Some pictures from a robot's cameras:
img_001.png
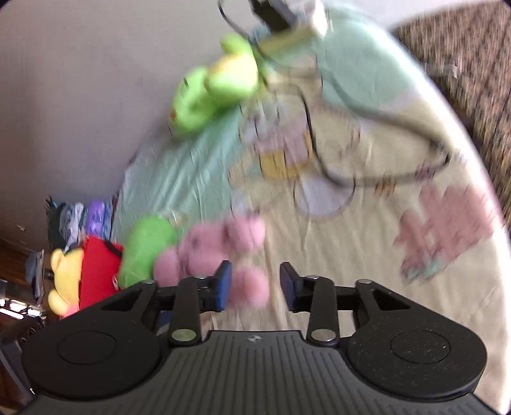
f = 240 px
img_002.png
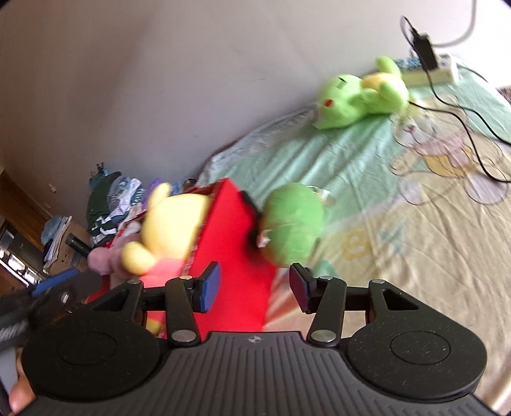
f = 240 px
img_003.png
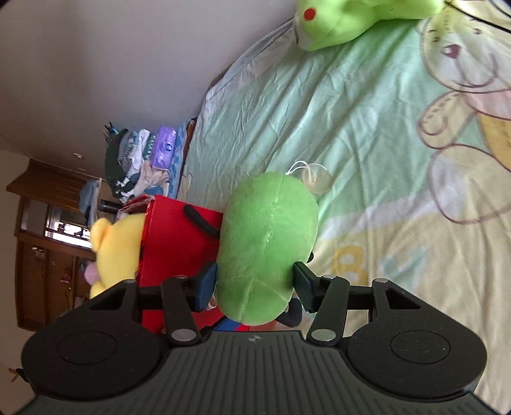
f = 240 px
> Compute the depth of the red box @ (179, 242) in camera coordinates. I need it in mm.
197 millimeters
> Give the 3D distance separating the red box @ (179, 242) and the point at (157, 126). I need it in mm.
849 millimeters
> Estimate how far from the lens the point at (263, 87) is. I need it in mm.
333 millimeters
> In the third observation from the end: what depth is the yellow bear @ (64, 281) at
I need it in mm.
242 millimeters
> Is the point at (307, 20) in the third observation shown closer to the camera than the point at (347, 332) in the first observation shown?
no
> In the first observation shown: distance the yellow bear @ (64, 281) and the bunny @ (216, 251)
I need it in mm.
240 millimeters
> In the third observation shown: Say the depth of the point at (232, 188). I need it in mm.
334 millimeters
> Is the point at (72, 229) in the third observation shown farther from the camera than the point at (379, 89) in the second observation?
yes
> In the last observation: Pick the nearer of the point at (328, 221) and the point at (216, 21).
the point at (328, 221)
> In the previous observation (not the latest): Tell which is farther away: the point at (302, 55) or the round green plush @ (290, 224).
the point at (302, 55)
